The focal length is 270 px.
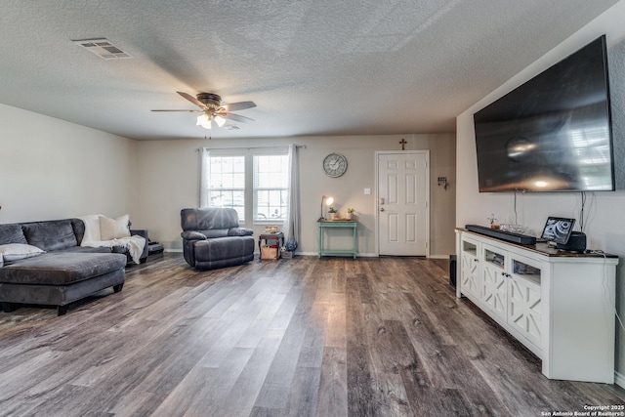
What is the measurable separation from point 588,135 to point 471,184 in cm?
193

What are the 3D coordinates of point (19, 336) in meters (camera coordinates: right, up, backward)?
(-2.43, -1.06, -2.21)

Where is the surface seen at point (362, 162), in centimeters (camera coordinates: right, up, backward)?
(101, 92, -534)

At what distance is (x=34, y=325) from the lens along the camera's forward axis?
2395 mm

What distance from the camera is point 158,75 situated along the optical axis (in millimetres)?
2703

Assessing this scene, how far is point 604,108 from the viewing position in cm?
162

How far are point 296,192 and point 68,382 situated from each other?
4164mm

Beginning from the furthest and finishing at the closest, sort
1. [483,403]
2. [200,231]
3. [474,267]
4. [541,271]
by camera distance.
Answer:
1. [200,231]
2. [474,267]
3. [541,271]
4. [483,403]

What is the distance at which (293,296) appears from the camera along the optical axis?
3.11 m

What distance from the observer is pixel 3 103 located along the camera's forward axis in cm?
356

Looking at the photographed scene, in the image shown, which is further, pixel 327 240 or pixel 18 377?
pixel 327 240

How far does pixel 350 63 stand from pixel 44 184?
16.1 ft

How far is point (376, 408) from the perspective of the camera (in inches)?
56.3

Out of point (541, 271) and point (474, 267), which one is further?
point (474, 267)

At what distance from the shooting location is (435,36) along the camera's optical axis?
2.04 metres

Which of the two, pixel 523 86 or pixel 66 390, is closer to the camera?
pixel 66 390

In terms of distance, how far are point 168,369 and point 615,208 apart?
3.07 meters

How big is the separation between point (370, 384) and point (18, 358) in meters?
2.45

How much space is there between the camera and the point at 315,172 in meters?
5.45

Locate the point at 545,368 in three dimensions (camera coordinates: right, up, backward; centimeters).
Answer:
(150, -103, -171)

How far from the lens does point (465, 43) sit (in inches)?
84.4

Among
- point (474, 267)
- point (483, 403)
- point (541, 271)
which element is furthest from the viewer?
point (474, 267)

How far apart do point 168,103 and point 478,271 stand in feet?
13.7
